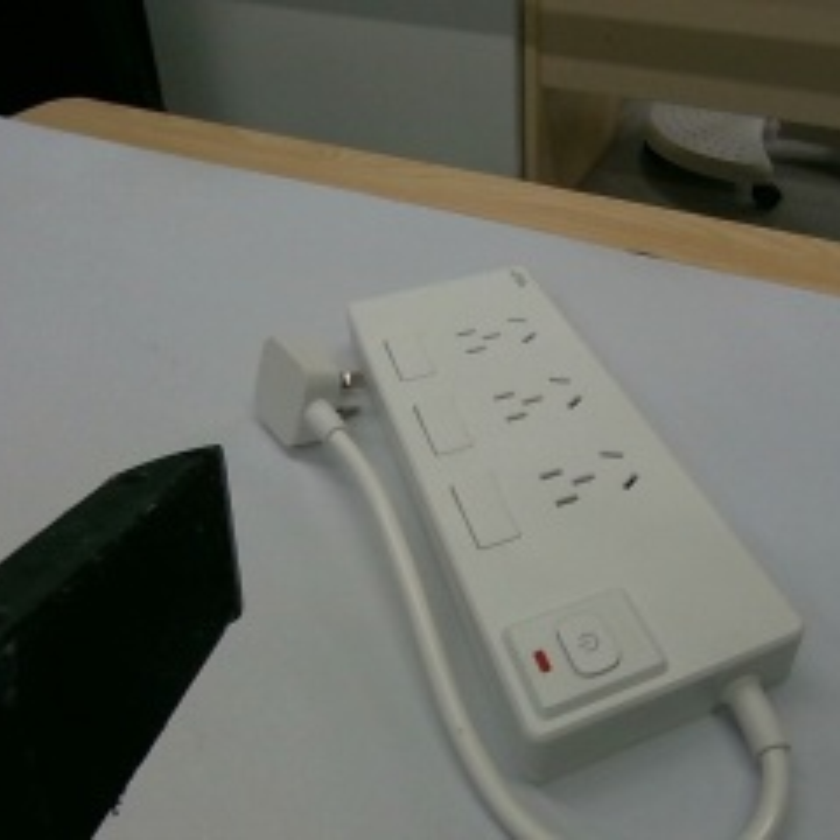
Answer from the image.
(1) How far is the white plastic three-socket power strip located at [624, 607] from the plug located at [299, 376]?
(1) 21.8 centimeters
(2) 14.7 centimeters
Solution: 2
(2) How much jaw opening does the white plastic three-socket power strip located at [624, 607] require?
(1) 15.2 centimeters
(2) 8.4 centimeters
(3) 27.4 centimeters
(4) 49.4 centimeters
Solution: 2
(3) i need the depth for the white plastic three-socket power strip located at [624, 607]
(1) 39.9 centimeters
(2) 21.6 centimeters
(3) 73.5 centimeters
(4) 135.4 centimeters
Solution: 2
